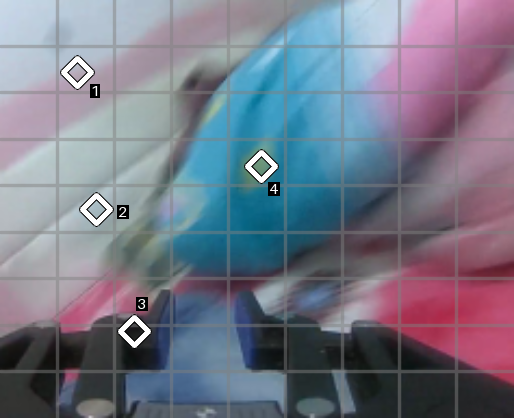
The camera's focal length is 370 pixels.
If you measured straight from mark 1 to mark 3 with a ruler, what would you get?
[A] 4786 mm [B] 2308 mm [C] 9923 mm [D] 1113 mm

[D]

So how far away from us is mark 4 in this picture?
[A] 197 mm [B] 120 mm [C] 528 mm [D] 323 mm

[C]

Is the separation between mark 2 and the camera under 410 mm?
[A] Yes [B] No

[B]

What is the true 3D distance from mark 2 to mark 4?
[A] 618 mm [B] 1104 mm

[A]

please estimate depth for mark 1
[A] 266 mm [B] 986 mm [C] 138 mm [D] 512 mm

[B]

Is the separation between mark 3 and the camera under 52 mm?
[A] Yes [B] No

[B]

